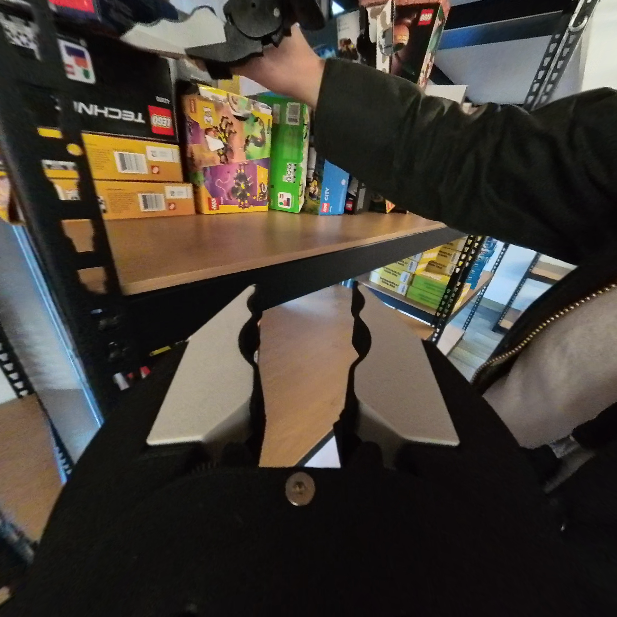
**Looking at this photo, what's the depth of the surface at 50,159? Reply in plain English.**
About 13.5 cm.

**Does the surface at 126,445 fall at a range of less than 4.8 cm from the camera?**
No.

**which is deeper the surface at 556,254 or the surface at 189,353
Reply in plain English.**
Looks like the surface at 556,254.

